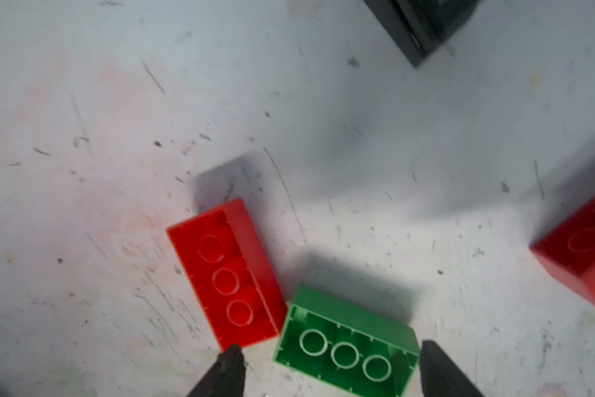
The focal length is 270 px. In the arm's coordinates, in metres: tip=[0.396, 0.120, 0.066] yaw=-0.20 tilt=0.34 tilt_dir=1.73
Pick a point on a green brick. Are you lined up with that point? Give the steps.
Green brick: pixel (358, 350)
Where the gripper would land: (339, 282)
Offset right in the picture ≈ 0.011 m
Offset up in the picture ≈ -0.019 m
Picture right, in the arm's axes = (cos(yaw), sin(yaw)) = (cos(-0.20), sin(-0.20)) = (0.980, -0.199)
Picture up, in the arm's axes = (-sin(yaw), cos(yaw)) = (0.199, 0.980)
Move = offset right × picture right + offset up × picture up = 0.011 × (0.980, -0.199) + (-0.019) × (0.199, 0.980) = (0.007, -0.021) m
New position = tip + move = (0.396, 0.120) + (0.007, -0.021) = (0.403, 0.099) m
Distance to move = √(0.007² + (-0.021)²) = 0.022 m
Lined up (within 0.02 m)? 0.022 ≥ 0.02, so no
